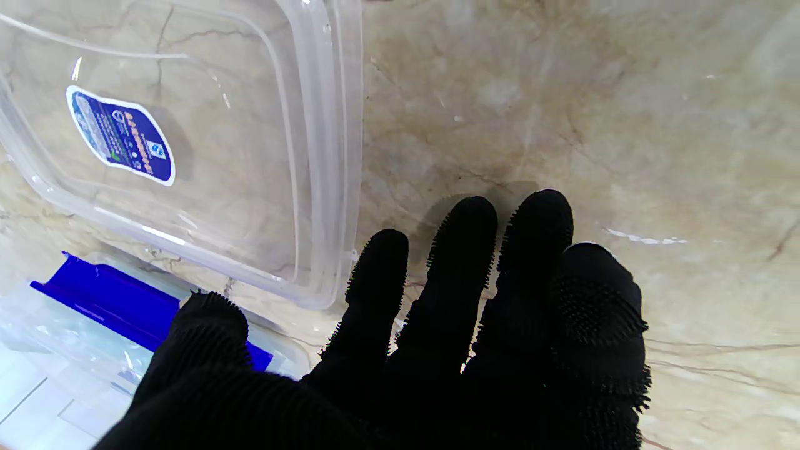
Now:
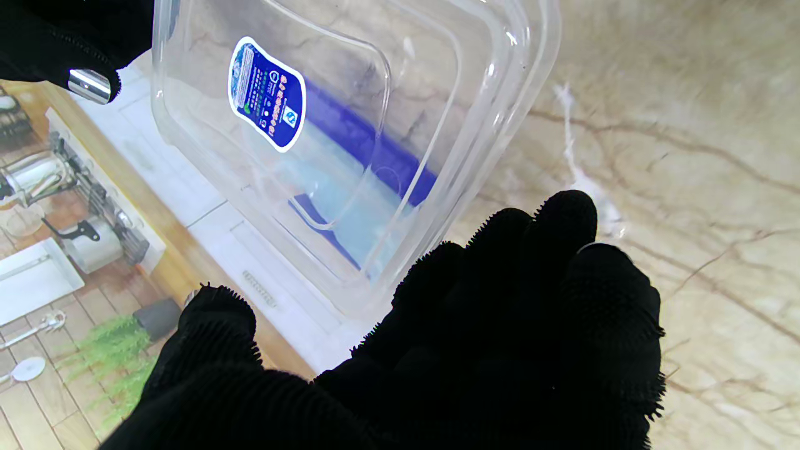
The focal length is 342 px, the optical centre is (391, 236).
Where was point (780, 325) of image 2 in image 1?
hidden
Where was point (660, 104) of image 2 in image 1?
hidden
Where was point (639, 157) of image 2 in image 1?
hidden
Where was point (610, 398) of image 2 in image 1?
on the gripper
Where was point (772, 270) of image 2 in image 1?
hidden
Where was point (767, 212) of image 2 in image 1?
hidden
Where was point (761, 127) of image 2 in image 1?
hidden
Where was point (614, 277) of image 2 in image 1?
on the gripper
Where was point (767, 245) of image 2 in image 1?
hidden
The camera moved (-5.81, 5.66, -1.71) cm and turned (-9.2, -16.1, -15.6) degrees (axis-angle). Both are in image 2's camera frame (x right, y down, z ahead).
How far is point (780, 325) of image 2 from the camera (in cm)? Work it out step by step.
Same point in image 1: hidden, so can't triangulate
Depth by eye ~ 15.7 cm
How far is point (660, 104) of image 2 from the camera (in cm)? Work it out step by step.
Same point in image 1: hidden, so can't triangulate
Depth by eye ~ 14.5 cm
